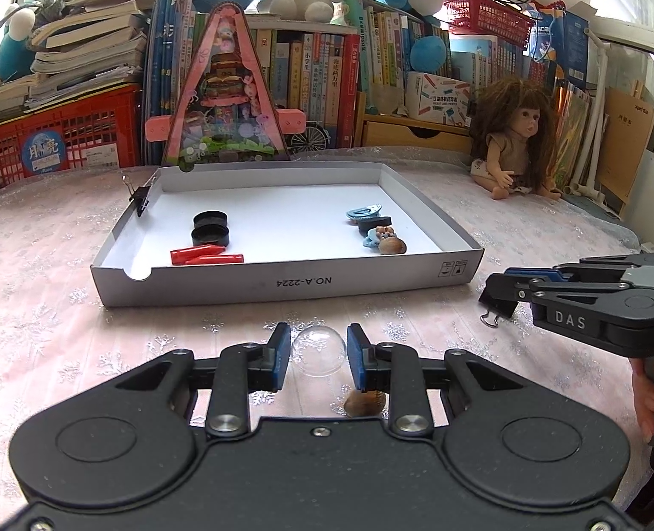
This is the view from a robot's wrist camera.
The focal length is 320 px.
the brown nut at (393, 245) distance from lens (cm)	27
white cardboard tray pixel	(280, 279)
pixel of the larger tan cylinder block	No larger tan cylinder block in view.
